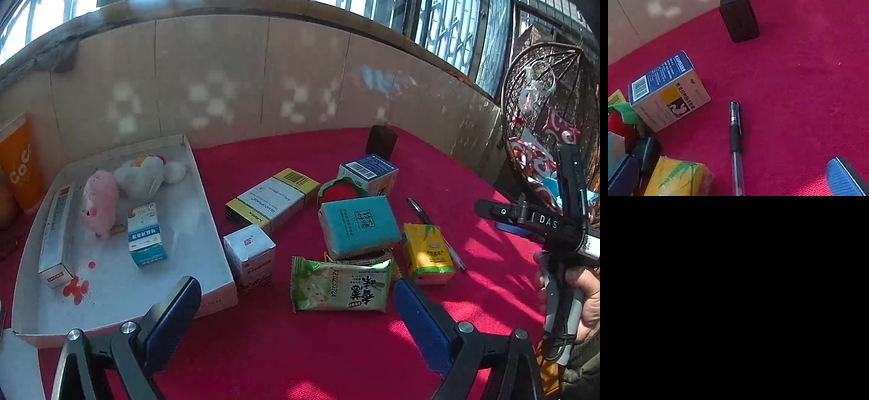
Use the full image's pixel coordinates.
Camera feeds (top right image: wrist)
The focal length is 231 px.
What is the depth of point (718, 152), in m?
0.217
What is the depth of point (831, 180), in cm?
10.3
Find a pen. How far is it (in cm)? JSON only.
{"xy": [737, 172], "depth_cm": 18.7}
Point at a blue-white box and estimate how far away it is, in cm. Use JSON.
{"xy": [669, 91], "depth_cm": 24.0}
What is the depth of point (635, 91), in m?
0.248
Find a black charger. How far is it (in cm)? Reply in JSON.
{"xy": [739, 17], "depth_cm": 30.6}
